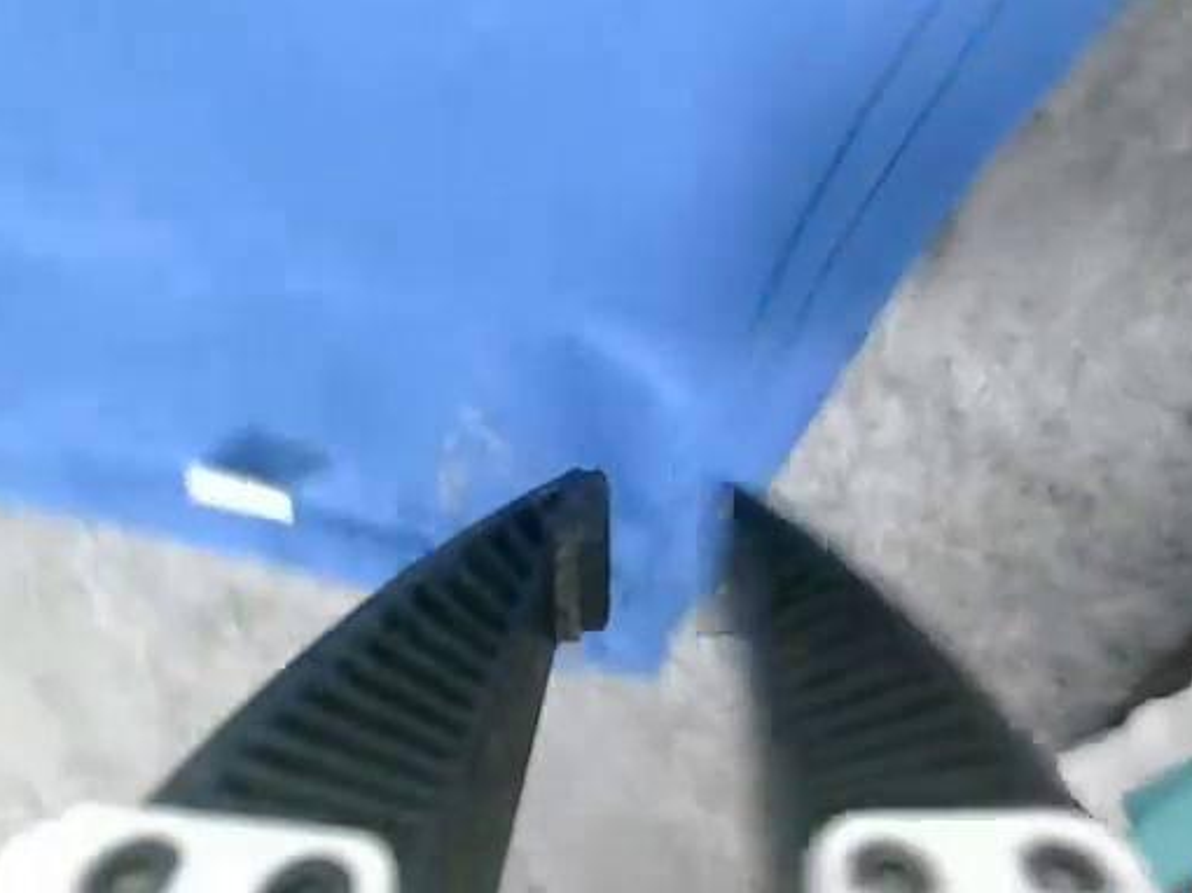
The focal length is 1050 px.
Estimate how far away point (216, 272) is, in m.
0.172
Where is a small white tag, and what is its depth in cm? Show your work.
Pixel: (220, 489)
Edge pixels: (185, 480), (294, 509)
Span in pixels = √((294 - 185)² + (509 - 480)²) = 113 px
True span ≈ 1.9 cm
Depth = focal length × true span / span in pixels = 1050 × 1.9 / 113 = 17.7 cm
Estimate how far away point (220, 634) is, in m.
0.203
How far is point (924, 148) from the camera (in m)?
0.162
